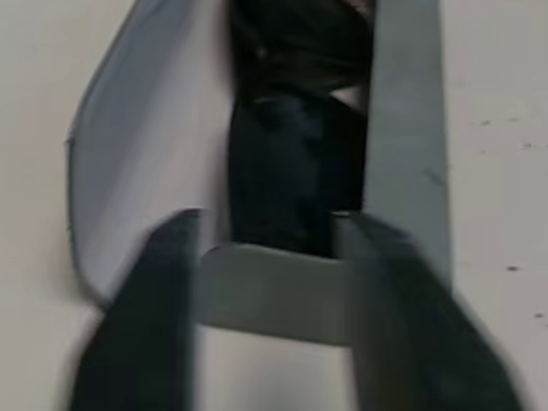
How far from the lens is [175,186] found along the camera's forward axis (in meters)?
0.20

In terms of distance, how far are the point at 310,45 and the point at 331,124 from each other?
4.1 centimetres

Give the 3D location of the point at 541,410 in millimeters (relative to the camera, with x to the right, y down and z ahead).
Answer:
(54, 41, 158)

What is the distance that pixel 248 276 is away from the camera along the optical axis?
16.0cm

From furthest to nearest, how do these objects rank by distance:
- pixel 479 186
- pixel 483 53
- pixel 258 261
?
pixel 483 53
pixel 479 186
pixel 258 261

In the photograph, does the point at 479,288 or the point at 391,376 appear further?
the point at 479,288

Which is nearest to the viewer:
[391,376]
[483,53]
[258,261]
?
[391,376]

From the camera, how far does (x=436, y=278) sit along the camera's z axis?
10.1 cm

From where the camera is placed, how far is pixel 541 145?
0.22 m

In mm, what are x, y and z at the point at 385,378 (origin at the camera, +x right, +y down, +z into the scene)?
(13, 21, 92)

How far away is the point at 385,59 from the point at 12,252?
0.11 m

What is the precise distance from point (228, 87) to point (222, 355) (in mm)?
94

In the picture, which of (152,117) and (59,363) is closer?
(59,363)

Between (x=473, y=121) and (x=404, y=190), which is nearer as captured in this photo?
(x=404, y=190)

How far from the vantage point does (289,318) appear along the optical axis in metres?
0.17

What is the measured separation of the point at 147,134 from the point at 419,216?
76mm

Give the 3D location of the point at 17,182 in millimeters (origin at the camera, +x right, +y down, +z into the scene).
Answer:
(-72, -6, 203)

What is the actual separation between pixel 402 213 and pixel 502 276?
3.6cm

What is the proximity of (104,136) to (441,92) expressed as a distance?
0.09 m

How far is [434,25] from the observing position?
220mm

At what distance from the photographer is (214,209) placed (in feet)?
0.64

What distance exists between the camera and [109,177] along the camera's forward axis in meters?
0.17

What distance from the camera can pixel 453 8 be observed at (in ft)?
0.88
